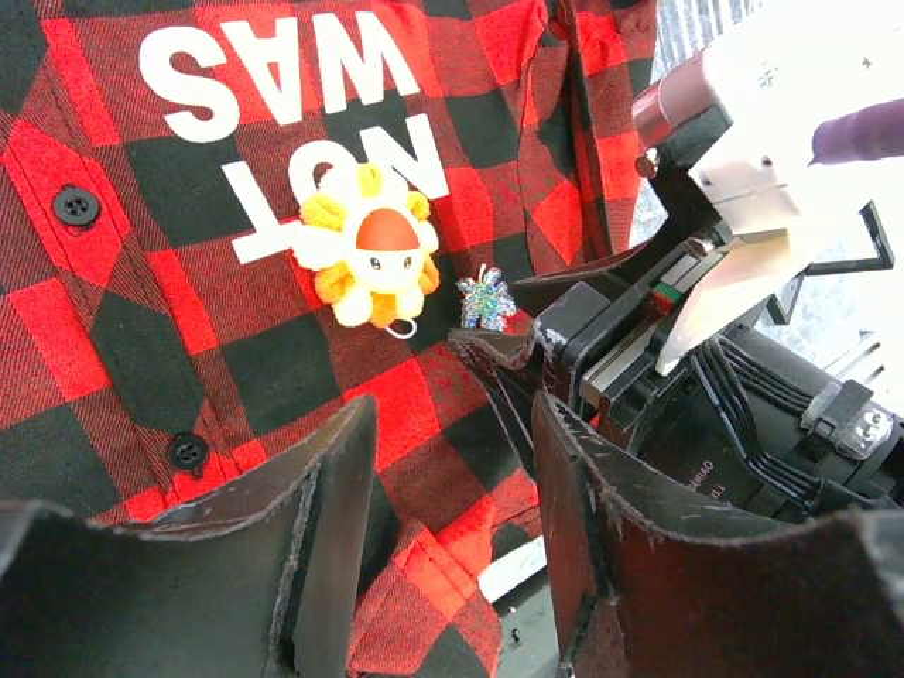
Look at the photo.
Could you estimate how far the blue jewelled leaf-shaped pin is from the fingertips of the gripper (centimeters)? Looks like 12.7 centimetres.
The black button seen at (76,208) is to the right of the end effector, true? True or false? false
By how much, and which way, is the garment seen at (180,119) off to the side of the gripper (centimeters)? 9.6 centimetres left, roughly.
